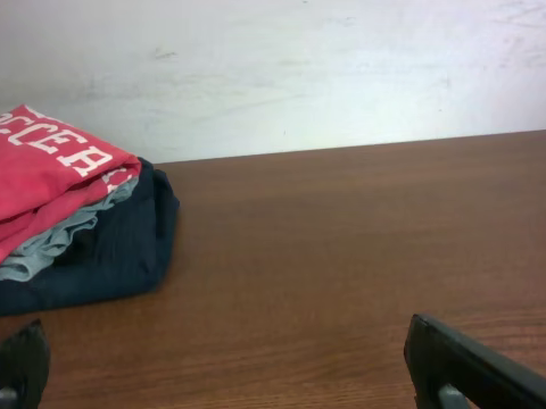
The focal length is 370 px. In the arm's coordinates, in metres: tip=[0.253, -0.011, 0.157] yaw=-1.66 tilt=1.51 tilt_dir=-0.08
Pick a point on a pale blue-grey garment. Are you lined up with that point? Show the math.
Pale blue-grey garment: at (52, 243)
Spot straight below the gripper: below the picture
Error right in the picture ≈ -0.169 m
Error up in the picture ≈ 0.208 m
Picture right, in the arm's axes = (cos(yaw), sin(yaw)) = (cos(-1.66), sin(-1.66)) = (-0.089, -0.996)
Picture up, in the arm's axes = (-sin(yaw), cos(yaw)) = (0.996, -0.089)
Move = error right × picture right + error up × picture up = -0.169 × (-0.089, -0.996) + 0.208 × (0.996, -0.089) = (0.222, 0.150) m
New position = tip + move = (0.253, -0.011) + (0.222, 0.150) = (0.475, 0.139) m
Length of the move = √(0.222² + 0.150²) = 0.268 m
Lined up (within 0.02 m)? 0.268 ≥ 0.02, so no
